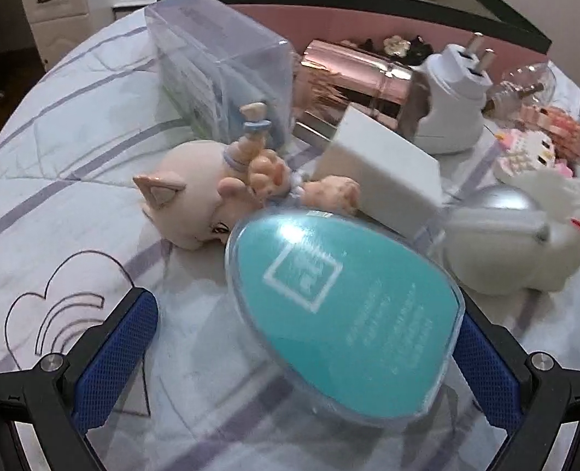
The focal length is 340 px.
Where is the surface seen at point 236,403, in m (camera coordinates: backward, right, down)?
(-0.098, -0.017, 0.054)

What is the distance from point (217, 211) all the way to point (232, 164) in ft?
0.05

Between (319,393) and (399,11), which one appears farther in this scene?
(399,11)

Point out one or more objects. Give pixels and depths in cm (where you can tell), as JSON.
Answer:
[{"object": "clear plastic box", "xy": [220, 64]}, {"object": "rose-gold cylinder", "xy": [351, 80], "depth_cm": 14.2}, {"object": "white charger", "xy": [384, 168], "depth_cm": 12.3}, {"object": "pale doll", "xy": [193, 206], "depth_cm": 10.8}]

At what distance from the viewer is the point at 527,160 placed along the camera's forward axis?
5.82 inches

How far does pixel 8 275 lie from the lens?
0.351 feet

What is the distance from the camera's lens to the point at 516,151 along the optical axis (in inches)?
6.10

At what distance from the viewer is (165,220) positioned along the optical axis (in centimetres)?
11.2

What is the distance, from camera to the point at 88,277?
0.371 ft

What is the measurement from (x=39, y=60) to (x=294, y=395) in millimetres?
2212

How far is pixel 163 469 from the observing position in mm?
83

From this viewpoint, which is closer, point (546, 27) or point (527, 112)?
point (527, 112)

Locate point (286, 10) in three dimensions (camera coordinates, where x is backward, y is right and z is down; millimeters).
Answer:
(-157, -2, -124)

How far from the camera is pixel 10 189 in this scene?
12.9 centimetres

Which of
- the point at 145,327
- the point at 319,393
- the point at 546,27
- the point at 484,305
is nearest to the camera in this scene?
the point at 319,393

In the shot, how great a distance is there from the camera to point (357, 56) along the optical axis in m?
0.14

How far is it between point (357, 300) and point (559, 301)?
0.12 metres

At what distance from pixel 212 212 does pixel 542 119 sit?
19.7 cm
